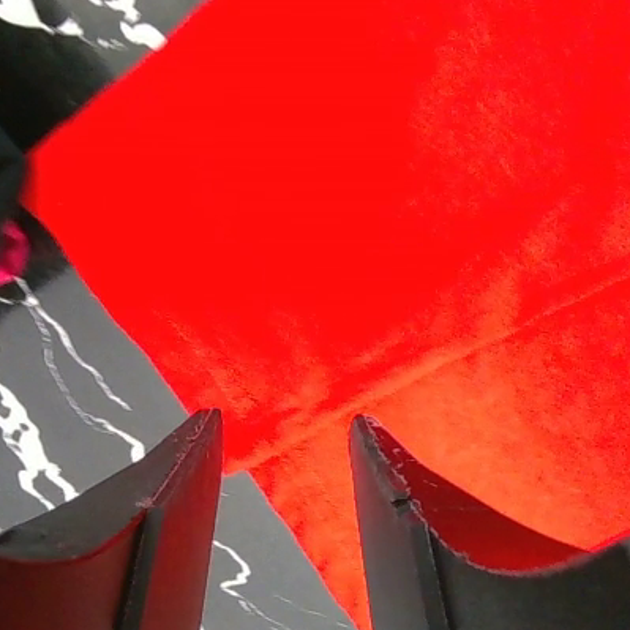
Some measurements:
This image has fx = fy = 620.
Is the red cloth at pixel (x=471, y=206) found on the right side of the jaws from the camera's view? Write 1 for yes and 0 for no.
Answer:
1
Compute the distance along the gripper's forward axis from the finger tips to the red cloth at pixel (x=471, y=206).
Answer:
4.6cm ahead.
